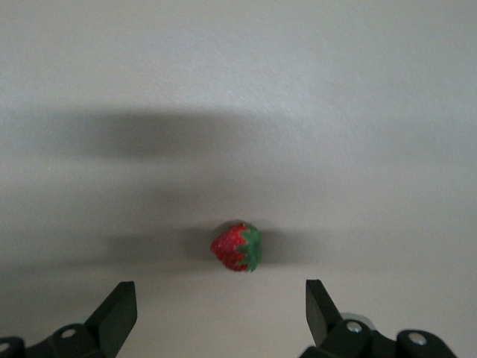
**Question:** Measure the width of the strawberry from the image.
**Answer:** 32 mm.

